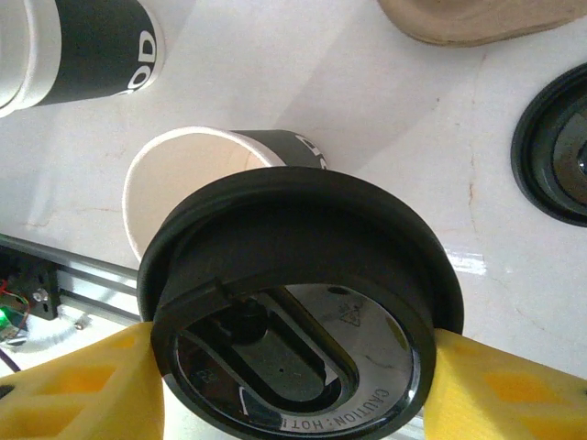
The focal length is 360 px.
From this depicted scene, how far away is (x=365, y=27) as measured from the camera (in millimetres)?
208

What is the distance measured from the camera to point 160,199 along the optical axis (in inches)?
6.93

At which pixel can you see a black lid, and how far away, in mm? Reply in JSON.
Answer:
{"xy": [293, 321], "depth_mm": 77}

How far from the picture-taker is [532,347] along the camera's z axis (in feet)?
0.777

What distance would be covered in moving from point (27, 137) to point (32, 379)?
33.3 cm

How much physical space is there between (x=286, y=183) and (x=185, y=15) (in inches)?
8.62

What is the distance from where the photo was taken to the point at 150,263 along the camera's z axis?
8.9 cm

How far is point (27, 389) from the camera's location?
0.064 meters

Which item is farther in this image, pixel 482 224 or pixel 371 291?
pixel 482 224

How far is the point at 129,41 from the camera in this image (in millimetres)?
215

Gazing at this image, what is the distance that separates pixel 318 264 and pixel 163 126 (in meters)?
0.240

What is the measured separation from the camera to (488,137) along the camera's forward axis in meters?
0.206

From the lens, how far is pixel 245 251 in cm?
7.5

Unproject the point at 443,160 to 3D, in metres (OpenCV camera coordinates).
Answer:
(0.092, -0.036, 0.218)

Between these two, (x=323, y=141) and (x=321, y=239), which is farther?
(x=323, y=141)

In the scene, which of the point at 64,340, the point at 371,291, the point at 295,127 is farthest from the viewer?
the point at 64,340

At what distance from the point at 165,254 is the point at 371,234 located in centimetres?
5.0

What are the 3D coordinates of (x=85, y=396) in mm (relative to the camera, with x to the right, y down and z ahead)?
(-36, 31, 62)
